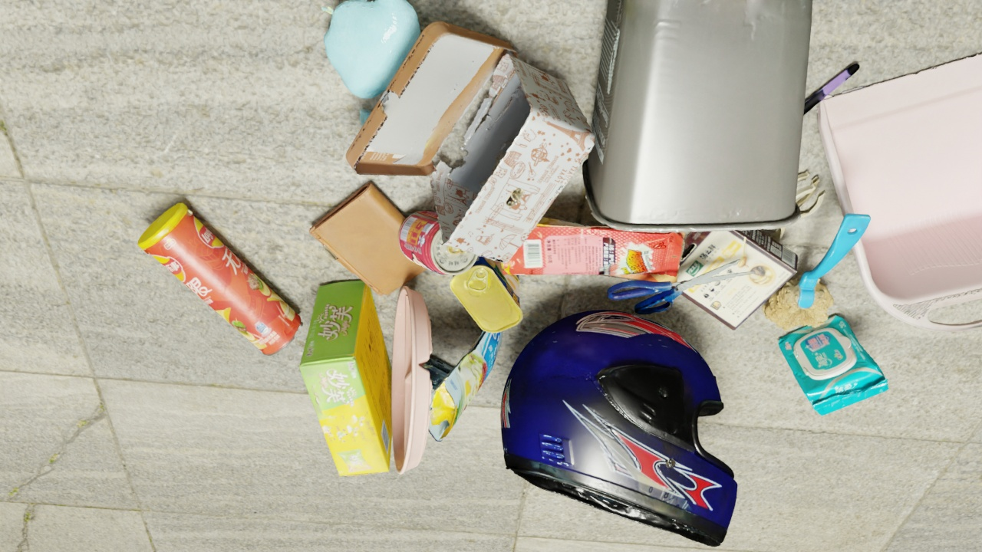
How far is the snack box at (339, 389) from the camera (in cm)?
92.2
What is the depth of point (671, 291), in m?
0.83
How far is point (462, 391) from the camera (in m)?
0.87
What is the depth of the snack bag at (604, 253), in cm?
81.6
